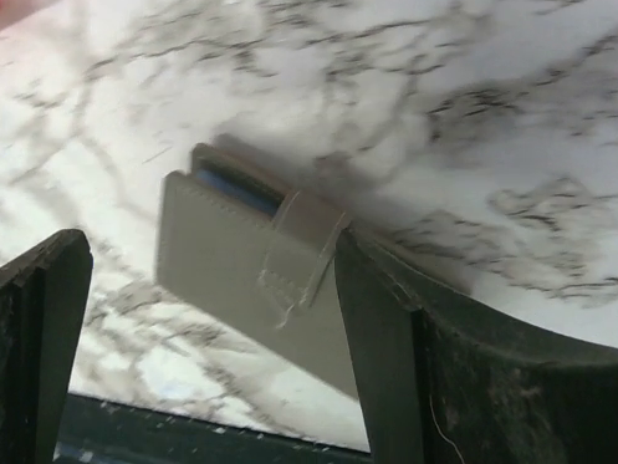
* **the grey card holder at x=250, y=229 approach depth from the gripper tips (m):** 0.02
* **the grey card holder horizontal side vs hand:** right
